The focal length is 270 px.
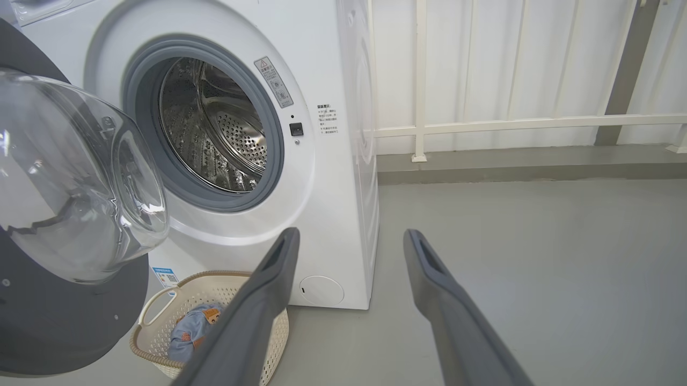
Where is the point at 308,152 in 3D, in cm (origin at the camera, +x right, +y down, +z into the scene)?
(-6.0, -6.7, 45.8)

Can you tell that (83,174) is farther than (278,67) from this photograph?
No

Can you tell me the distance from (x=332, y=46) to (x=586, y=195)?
1090mm

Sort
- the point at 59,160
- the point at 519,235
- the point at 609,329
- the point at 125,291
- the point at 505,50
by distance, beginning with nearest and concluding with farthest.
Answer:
the point at 59,160
the point at 125,291
the point at 609,329
the point at 519,235
the point at 505,50

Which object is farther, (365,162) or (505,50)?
(505,50)

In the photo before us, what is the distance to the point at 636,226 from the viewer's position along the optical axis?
74.4 cm

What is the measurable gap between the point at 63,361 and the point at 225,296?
1.325 feet

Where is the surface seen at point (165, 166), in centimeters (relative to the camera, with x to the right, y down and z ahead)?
(-36.6, -5.0, 53.8)

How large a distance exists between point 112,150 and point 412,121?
3.600ft

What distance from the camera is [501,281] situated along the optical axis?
64.5 cm

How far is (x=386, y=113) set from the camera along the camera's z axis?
1.213 meters

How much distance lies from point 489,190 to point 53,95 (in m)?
1.209

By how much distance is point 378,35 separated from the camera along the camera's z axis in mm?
1079

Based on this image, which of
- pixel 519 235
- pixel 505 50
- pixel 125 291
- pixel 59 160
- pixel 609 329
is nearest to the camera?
pixel 59 160

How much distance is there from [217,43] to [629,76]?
57.95 inches

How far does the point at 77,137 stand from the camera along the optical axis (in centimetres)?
30.4

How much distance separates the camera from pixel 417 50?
1.048 m

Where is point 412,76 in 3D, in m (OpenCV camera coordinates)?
(0.298, -0.493, 1.126)

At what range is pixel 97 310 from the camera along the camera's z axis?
1.009ft

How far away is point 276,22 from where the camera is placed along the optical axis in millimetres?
361

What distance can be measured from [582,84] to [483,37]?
0.452 meters

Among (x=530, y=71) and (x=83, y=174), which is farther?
(x=530, y=71)

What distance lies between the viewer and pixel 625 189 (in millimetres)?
931
